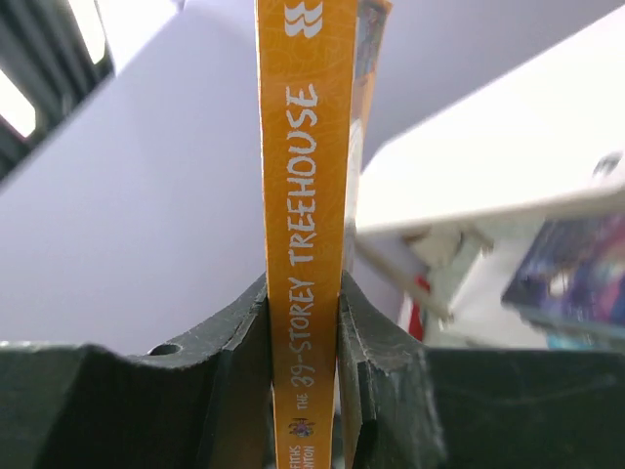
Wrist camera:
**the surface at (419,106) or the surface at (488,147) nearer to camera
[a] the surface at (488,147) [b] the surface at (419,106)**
[a] the surface at (488,147)

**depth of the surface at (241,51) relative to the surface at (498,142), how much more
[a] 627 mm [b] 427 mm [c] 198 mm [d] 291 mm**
[a] 627 mm

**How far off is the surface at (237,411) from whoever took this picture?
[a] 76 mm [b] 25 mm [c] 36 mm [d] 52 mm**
[a] 76 mm

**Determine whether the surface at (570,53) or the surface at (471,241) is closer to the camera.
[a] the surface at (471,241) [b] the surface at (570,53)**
[b] the surface at (570,53)

